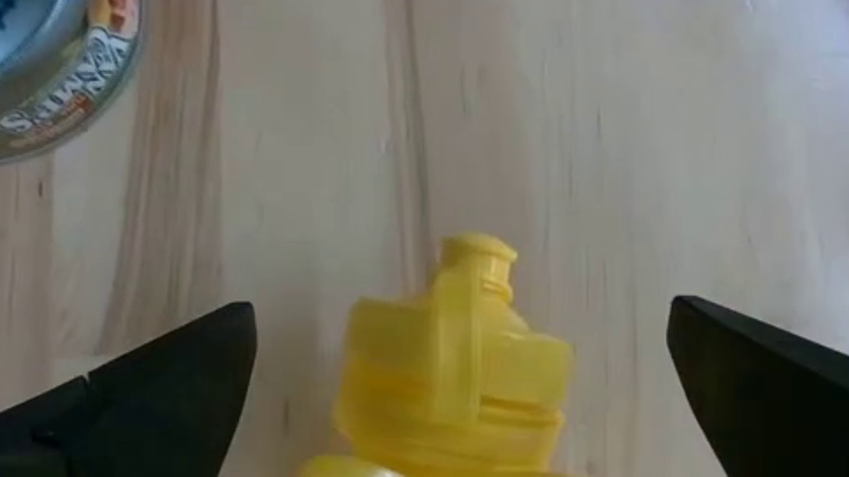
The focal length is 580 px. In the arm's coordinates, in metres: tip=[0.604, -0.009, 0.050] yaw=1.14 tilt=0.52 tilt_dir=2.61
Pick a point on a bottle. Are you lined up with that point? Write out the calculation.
Bottle: at (463, 425)
Going straight down, the gripper lands at: (450, 331)
Error right in the picture ≈ -0.003 m
Error up in the picture ≈ -0.017 m
Picture right, in the arm's axes = (cos(yaw), sin(yaw)) = (cos(1.14), sin(1.14)) = (0.418, 0.909)
Picture up, in the arm's axes = (-sin(yaw), cos(yaw)) = (-0.909, 0.418)
Move = error right × picture right + error up × picture up = -0.003 × (0.418, 0.909) + (-0.017) × (-0.909, 0.418) = (0.014, -0.010) m
Target = tip + move = (0.604, -0.009) + (0.014, -0.010) = (0.618, -0.019) m
Distance to move = √(0.014² + (-0.010)²) = 0.017 m
Lined up (within 0.02 m)? 0.017 < 0.02, so yes
